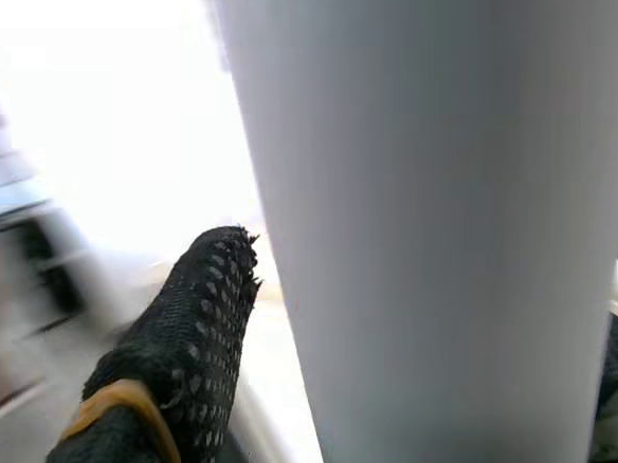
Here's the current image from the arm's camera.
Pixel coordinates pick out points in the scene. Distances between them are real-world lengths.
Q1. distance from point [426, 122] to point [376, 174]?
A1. 0.3 in

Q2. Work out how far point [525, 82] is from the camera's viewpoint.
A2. 1.5 in

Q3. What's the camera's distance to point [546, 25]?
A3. 1.5 in

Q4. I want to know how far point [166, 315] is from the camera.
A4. 2.5 in

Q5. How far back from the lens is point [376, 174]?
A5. 1.8 in

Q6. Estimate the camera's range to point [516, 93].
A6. 1.6 in

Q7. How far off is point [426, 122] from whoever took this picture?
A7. 1.6 in

